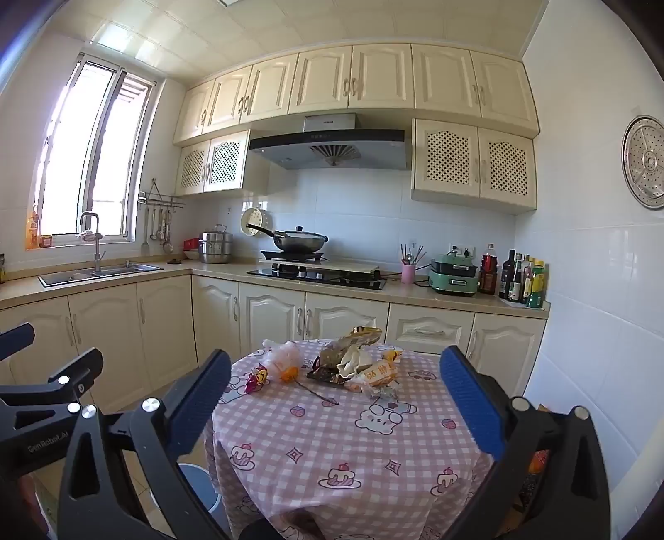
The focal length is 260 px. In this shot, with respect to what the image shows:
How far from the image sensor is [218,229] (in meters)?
1.728

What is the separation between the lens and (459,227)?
1502 millimetres

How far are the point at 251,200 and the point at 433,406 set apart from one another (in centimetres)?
191.0

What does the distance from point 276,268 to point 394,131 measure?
3.452 feet

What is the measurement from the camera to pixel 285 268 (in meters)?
1.510

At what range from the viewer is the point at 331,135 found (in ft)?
3.861

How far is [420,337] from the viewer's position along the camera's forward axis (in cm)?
110.3

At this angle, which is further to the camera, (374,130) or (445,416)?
(374,130)

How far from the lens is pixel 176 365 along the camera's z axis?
1.342 meters

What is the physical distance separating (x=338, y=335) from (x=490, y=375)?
2.608ft

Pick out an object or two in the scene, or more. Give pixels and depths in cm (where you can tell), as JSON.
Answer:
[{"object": "long cream cabinet counter", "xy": [416, 290]}, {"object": "wok", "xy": [298, 241], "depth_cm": 145.6}, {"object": "thin dark stem", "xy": [314, 393], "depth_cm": 47.3}, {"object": "range hood", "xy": [332, 145], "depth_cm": 125.7}, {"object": "round worktop", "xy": [352, 448], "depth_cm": 32.3}, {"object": "crinkled clear plastic bag", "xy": [284, 353]}]

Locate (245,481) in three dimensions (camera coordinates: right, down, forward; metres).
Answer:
(-0.122, 0.277, 0.251)

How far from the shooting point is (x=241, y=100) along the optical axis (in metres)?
1.376

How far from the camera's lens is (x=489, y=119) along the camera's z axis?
0.983 meters

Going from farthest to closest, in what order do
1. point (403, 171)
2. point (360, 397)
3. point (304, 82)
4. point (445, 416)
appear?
point (403, 171) > point (304, 82) > point (360, 397) > point (445, 416)

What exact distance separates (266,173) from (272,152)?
42.9 centimetres

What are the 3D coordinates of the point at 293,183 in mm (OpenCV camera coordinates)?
(-304, -696, 1788)

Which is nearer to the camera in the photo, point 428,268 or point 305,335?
point 305,335
